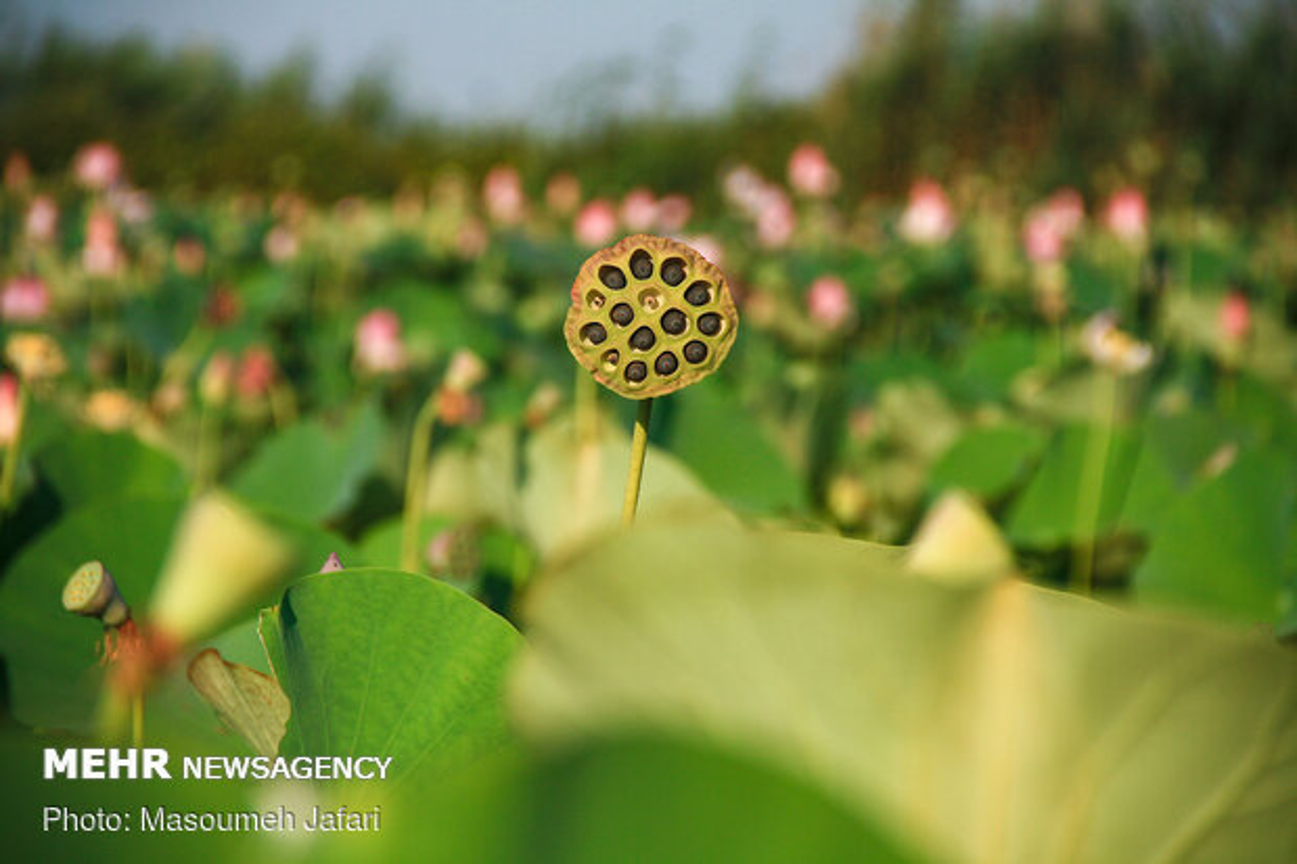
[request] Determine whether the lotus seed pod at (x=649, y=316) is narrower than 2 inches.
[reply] nope
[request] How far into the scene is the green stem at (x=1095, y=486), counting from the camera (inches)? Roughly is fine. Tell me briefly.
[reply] I'd say 86 inches.
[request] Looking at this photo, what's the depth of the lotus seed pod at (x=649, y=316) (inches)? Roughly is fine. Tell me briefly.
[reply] About 39 inches.
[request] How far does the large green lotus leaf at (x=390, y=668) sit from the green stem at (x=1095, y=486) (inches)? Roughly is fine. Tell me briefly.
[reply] 55 inches
